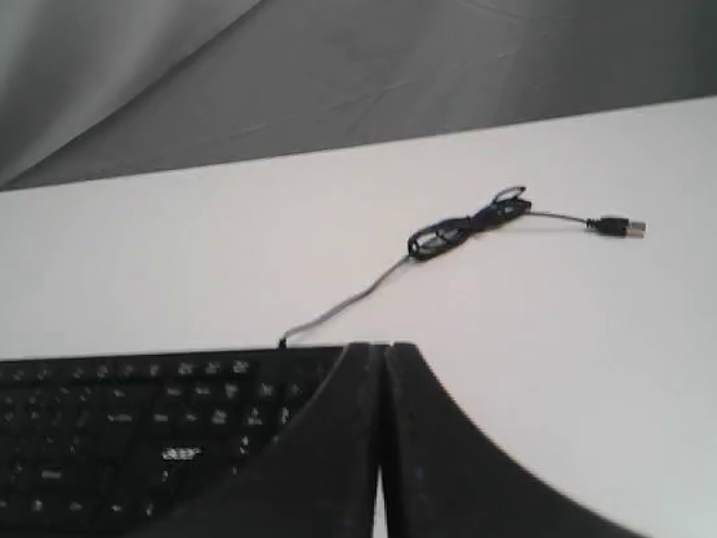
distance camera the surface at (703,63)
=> about 1.043 meters
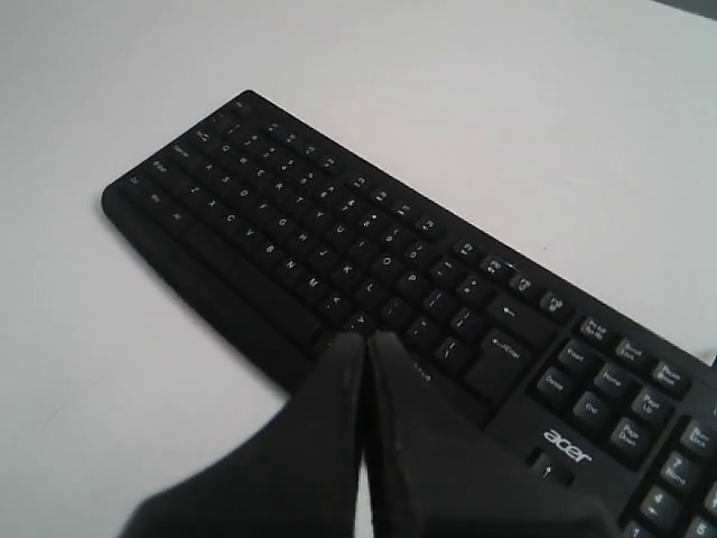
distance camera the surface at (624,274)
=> about 0.334 meters
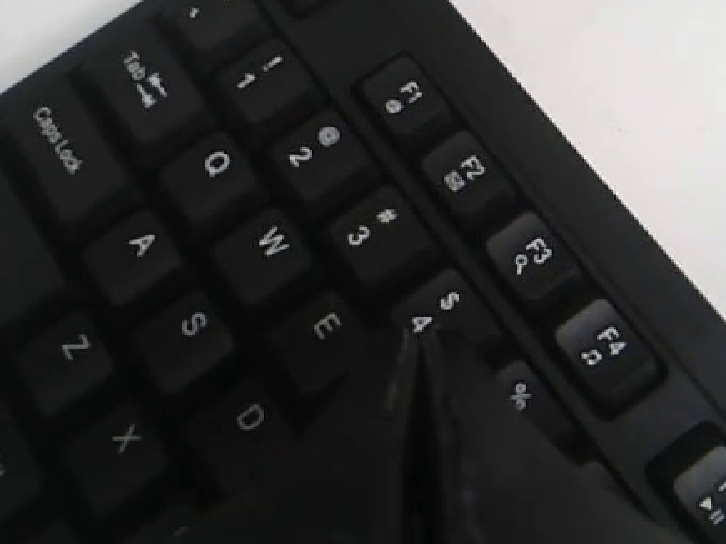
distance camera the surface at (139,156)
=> about 0.157 meters
